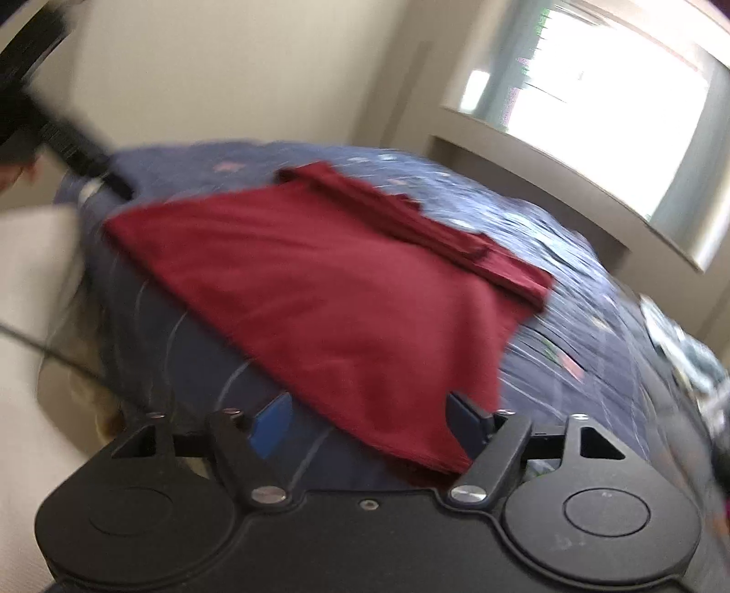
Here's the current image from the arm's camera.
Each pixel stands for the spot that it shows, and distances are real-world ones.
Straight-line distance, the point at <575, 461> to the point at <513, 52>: 2683mm.
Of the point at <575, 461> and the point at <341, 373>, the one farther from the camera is the point at <341, 373>.
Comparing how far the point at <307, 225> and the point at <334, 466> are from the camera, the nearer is the point at <334, 466>.
